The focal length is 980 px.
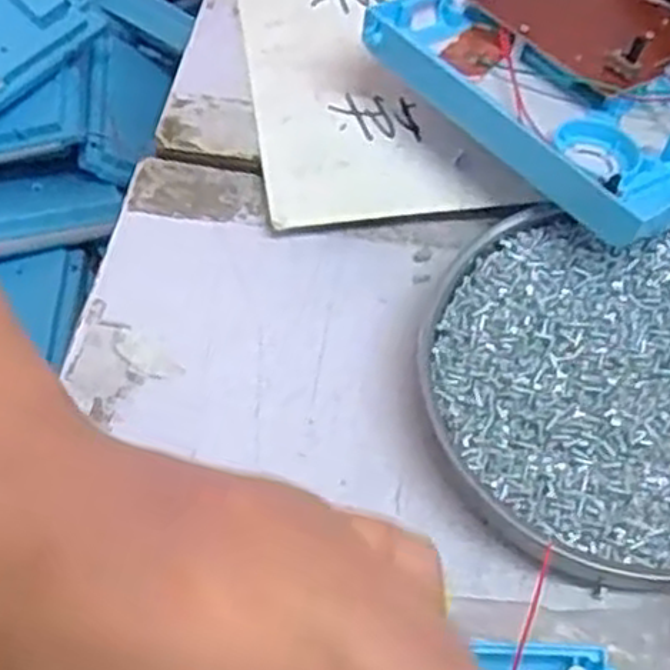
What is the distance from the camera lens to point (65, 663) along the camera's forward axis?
167mm

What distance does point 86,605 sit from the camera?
168mm

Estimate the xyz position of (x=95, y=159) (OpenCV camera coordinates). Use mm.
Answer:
(-183, -133, 767)

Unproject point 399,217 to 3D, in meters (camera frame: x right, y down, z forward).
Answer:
(0.024, -0.043, 0.367)

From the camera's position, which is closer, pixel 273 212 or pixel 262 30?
pixel 273 212

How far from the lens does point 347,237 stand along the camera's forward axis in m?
0.37

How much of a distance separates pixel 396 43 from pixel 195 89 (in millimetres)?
88

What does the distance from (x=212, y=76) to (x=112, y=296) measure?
0.352ft

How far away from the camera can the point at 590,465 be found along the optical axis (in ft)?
1.00

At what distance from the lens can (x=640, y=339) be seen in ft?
1.08

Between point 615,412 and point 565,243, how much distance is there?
0.06m

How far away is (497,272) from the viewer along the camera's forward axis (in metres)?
0.34

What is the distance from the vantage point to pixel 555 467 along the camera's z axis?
0.30m

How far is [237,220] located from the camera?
0.37 m

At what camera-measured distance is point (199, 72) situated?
1.321 ft

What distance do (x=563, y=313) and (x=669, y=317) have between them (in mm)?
37

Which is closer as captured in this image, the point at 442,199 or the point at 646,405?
the point at 646,405

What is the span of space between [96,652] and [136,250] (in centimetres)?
21.7

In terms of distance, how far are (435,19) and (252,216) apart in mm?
106

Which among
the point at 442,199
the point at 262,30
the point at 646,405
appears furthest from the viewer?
the point at 262,30

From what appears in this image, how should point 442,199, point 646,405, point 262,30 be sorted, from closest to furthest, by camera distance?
point 646,405 < point 442,199 < point 262,30

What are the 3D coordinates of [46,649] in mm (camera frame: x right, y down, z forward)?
(-50, 55, 168)
